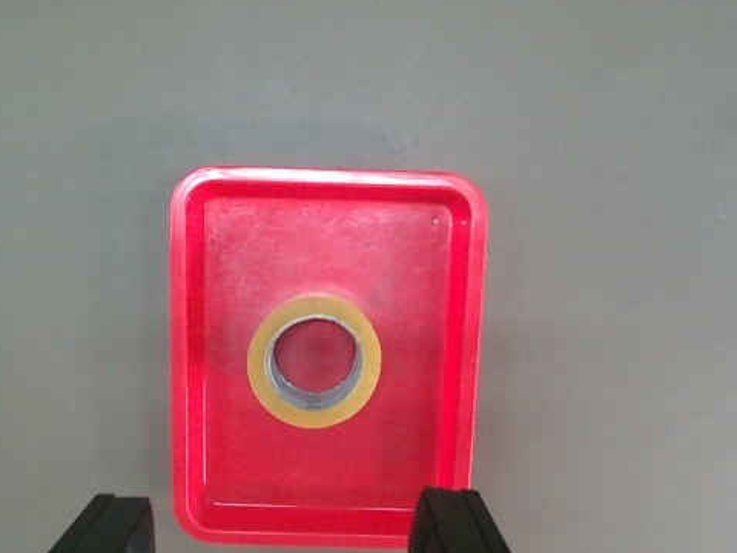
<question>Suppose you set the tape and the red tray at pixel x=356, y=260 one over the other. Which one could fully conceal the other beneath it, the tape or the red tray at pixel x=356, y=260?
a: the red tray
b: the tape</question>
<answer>a</answer>
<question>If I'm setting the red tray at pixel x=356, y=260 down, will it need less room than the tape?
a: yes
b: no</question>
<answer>b</answer>
